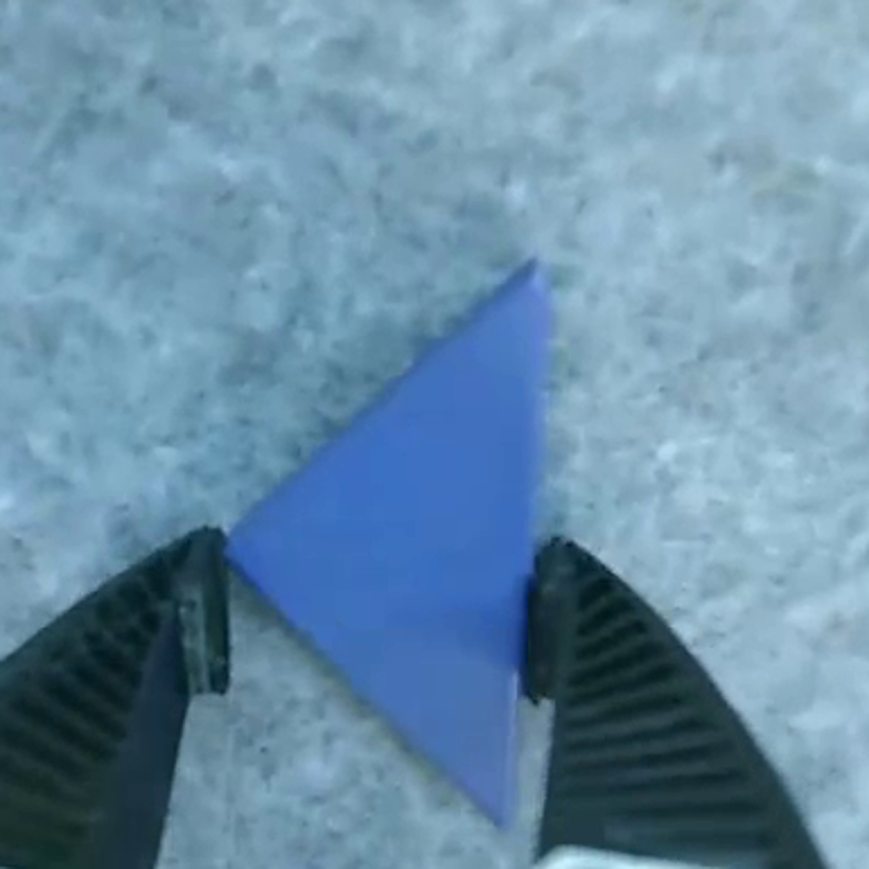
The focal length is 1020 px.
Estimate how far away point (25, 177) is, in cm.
11.3
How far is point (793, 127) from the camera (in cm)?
10.5
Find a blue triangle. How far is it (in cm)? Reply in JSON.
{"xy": [393, 549], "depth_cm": 11.2}
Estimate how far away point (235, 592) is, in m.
0.12
